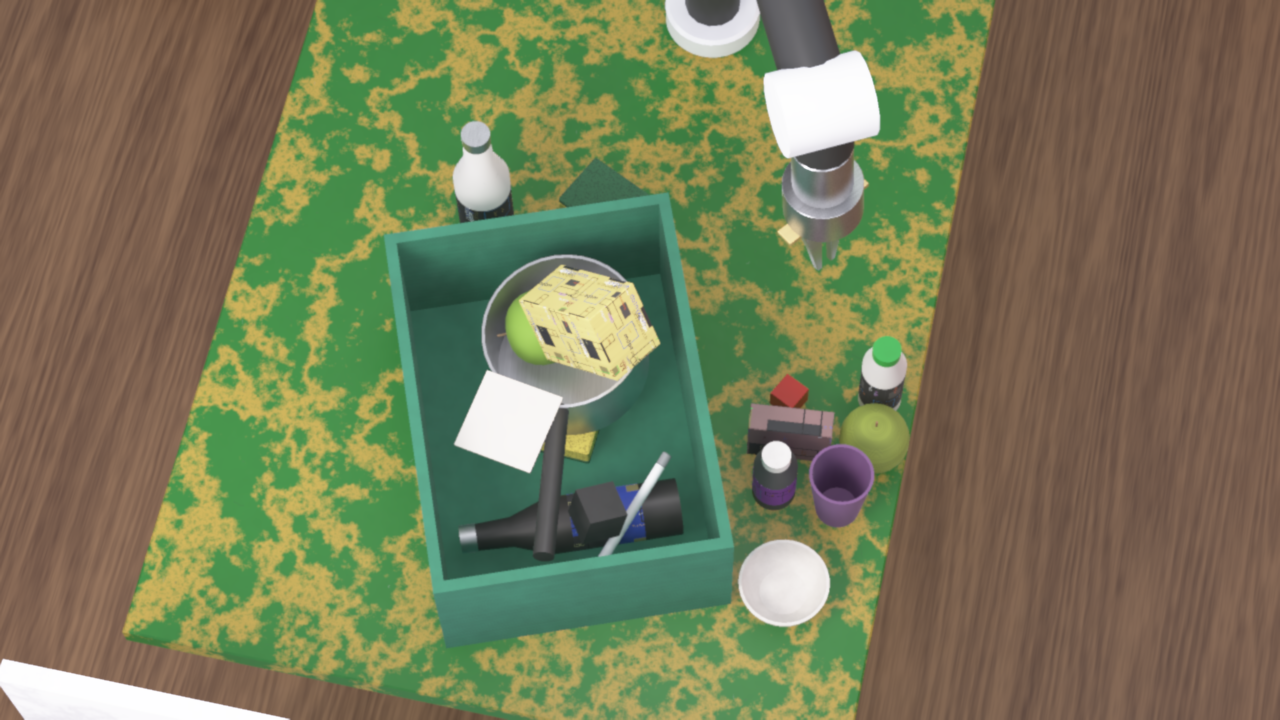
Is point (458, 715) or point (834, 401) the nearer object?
point (834, 401)

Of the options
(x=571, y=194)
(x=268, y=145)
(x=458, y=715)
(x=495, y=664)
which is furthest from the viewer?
(x=268, y=145)

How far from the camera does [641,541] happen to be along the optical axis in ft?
9.785

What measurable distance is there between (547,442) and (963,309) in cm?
130.0

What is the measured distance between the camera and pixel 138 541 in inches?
154.65

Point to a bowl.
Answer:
(784, 583)

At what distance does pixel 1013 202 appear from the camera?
412.6cm

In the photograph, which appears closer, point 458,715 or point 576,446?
point 576,446

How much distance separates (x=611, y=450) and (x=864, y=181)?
16.26 inches

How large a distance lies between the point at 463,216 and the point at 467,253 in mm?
74

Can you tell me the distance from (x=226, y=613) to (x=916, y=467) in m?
1.296

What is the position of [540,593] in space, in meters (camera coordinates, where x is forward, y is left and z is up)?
(2.834, 0.100, -0.234)

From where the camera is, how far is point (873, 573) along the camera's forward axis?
2.968 m

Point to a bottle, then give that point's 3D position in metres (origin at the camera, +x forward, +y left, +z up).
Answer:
(481, 178), at (2.975, 0.166, 0.191)

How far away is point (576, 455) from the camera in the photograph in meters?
3.005

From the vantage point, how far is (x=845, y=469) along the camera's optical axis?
2966 mm

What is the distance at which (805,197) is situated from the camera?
2.781 m

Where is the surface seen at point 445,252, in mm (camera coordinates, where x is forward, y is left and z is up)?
(2981, 205, 113)

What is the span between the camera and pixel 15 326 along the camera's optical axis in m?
4.065
